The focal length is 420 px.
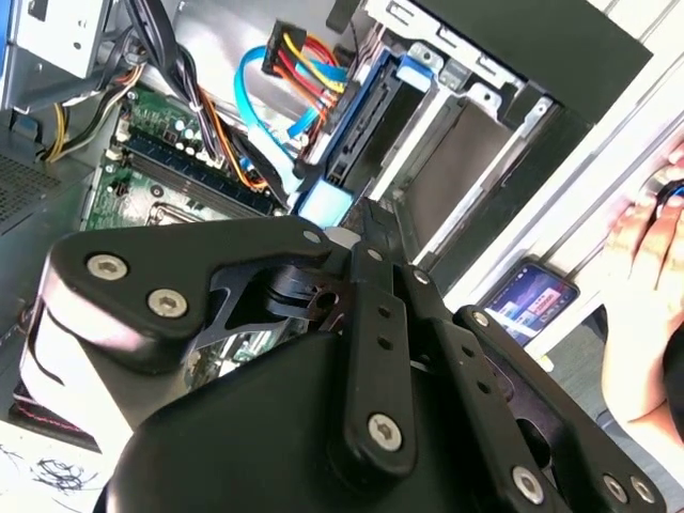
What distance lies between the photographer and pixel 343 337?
0.282 feet

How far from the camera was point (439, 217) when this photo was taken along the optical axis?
295 mm

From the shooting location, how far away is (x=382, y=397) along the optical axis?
70mm

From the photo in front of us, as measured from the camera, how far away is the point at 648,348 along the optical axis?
1.458ft

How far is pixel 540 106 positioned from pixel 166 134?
0.287 meters

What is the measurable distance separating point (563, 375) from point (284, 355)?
74.60 inches

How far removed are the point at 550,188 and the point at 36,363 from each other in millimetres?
419

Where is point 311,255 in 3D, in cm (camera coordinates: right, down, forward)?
(-0.8, 0.1, 11.4)

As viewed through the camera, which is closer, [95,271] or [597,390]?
[95,271]

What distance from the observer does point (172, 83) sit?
27.8cm

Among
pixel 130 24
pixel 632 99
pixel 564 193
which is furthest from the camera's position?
pixel 564 193

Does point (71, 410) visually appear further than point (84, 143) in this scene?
No

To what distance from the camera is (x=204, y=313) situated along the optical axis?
0.245ft

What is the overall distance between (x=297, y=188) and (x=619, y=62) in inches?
5.90

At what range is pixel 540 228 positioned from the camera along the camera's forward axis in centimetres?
42.1

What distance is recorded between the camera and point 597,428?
3.72 inches

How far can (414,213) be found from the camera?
0.346 metres

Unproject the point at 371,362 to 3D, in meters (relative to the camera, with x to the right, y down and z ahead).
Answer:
(0.006, 0.020, 0.076)

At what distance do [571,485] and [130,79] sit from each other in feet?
1.174

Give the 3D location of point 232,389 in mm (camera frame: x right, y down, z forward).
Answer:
(-17, 21, 67)

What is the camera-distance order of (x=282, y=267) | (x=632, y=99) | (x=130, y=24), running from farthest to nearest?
(x=632, y=99) > (x=130, y=24) > (x=282, y=267)

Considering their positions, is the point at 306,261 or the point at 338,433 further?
the point at 306,261

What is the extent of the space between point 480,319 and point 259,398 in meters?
0.075
